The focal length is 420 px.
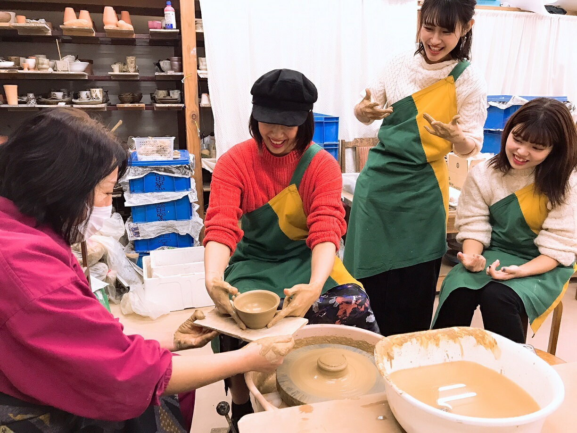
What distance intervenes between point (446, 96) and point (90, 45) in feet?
12.2

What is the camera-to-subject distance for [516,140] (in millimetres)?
1820

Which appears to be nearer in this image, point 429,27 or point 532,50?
point 429,27

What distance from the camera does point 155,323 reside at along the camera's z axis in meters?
2.80

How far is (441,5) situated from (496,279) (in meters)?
1.19

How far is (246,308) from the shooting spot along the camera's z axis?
1322mm

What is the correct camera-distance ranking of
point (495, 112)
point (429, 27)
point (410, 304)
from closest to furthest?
1. point (429, 27)
2. point (410, 304)
3. point (495, 112)

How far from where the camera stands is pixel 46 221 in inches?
38.5

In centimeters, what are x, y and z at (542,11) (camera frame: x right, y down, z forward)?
(260, -210, 431)

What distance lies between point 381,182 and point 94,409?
1.59 m

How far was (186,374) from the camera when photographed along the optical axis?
103cm

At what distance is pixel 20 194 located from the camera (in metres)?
0.93

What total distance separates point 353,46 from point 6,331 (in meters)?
3.80

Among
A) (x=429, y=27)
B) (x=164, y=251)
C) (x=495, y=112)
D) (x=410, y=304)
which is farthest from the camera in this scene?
(x=495, y=112)

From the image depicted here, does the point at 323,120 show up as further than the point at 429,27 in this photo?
Yes

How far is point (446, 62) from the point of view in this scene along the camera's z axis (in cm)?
198

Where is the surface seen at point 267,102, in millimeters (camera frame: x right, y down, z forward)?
(-76, -414, 1530)

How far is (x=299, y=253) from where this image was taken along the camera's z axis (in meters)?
1.75

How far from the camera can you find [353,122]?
4.12 m

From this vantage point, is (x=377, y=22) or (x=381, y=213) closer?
(x=381, y=213)

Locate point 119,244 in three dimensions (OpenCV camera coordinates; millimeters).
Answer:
(-1307, 216, 3248)

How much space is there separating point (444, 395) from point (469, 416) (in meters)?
0.14

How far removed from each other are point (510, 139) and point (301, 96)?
3.22 ft
